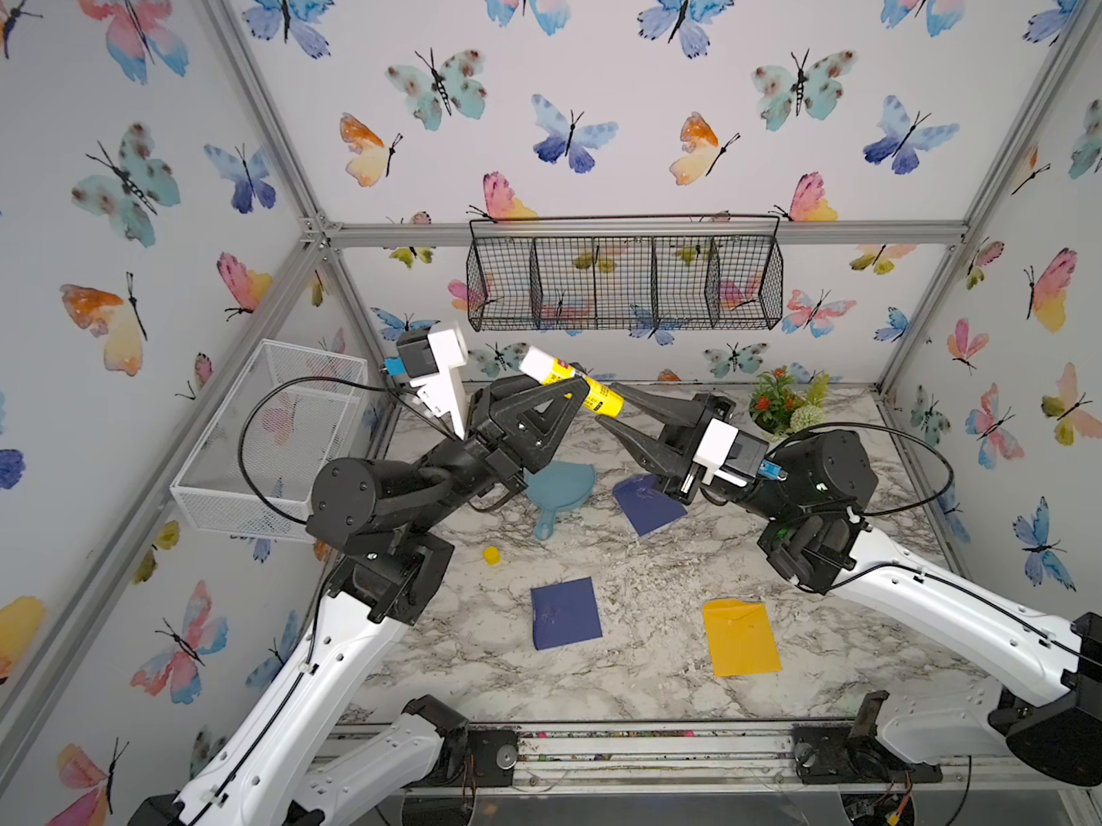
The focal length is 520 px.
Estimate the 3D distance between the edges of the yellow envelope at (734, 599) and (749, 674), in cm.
12.0
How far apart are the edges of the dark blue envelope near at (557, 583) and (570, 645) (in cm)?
10.5
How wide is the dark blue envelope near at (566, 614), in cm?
11.3
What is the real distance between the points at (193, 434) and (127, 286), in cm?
19.3
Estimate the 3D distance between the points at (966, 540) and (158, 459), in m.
1.29
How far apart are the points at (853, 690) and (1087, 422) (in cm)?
51.6
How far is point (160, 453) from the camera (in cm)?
61.7
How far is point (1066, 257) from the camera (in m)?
0.77
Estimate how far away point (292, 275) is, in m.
0.86
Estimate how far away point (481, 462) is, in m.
0.41
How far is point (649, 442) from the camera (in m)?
0.44
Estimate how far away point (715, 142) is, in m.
0.86
